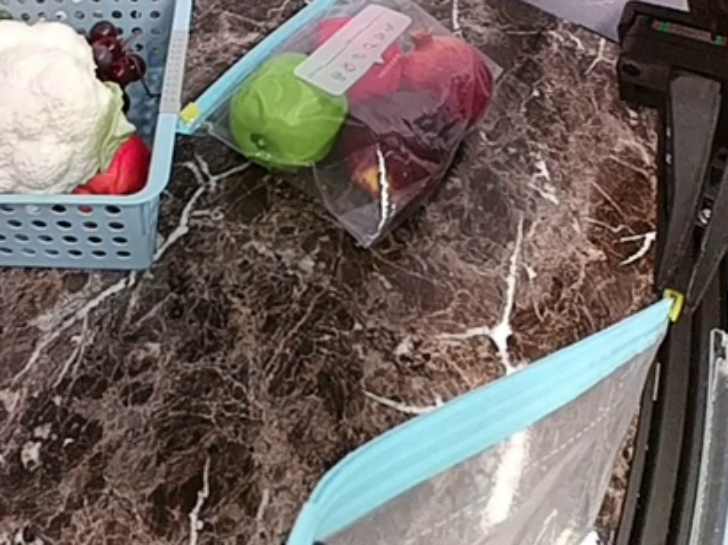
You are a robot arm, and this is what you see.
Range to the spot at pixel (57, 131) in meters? around 0.261 meters
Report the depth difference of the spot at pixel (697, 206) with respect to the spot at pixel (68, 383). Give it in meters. around -0.116 meters
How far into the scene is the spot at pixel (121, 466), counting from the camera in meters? around 0.295 meters
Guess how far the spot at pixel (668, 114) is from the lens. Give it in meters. around 0.197 meters
